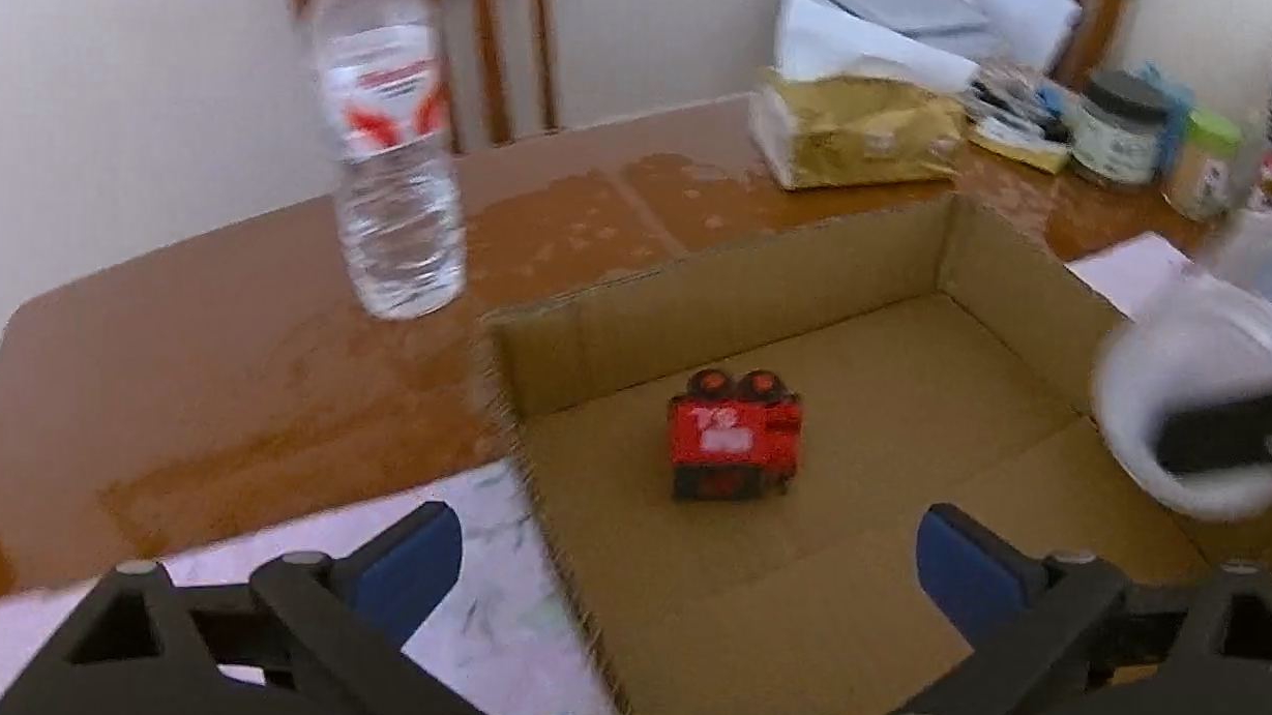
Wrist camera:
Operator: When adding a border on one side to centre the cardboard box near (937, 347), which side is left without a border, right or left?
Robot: Left.
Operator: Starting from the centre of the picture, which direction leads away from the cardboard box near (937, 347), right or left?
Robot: Left.
